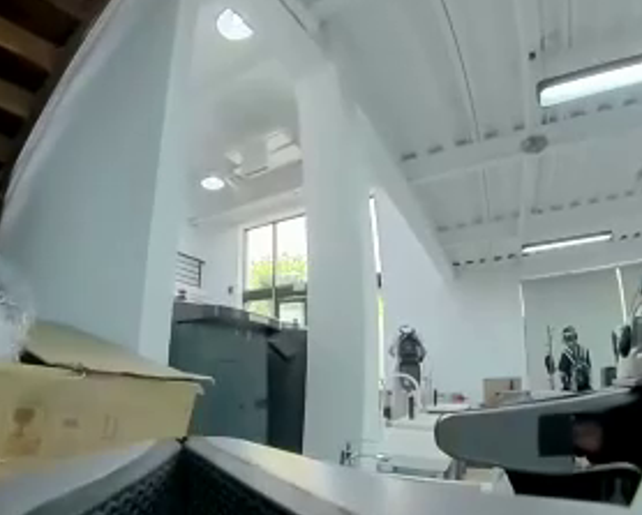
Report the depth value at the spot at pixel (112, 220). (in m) 0.857 m, roughly.
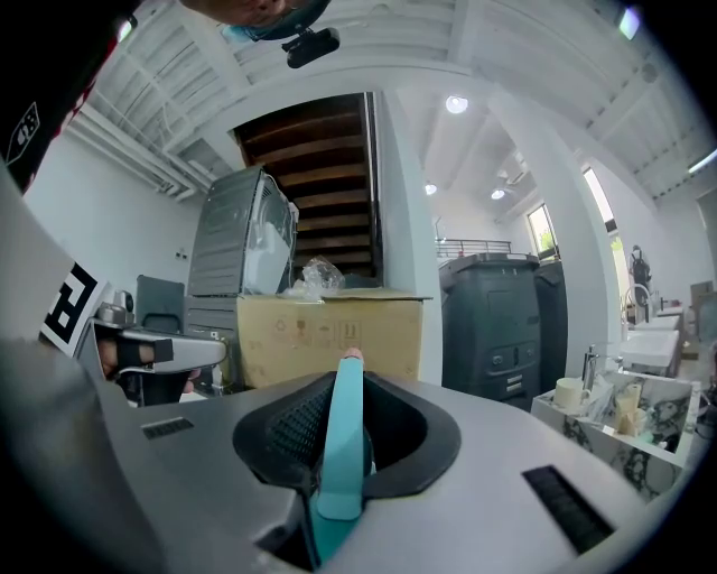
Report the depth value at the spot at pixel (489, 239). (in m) 4.964 m, roughly.
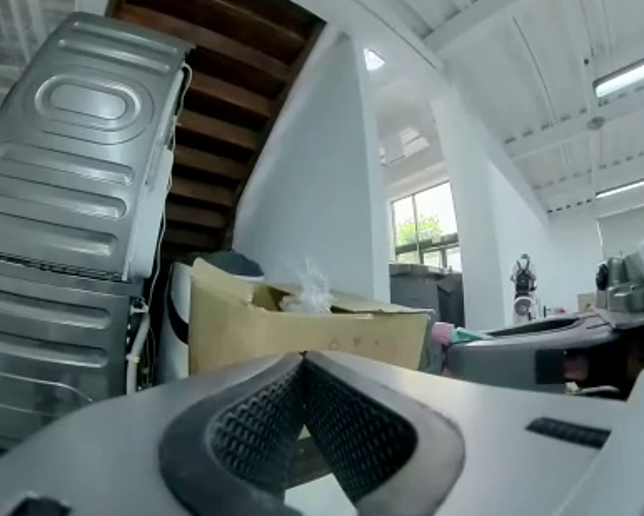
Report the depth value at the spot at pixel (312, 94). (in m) 1.479 m, roughly.
